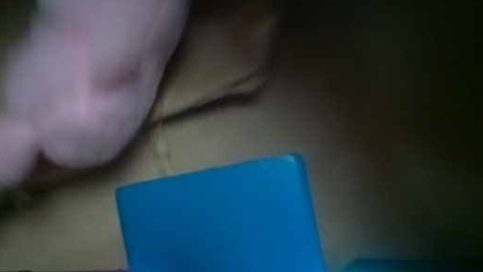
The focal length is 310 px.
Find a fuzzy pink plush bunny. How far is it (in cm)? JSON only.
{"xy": [84, 75], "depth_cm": 7.7}
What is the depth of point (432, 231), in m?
0.111
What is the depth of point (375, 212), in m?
0.117
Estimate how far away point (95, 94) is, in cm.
7.9
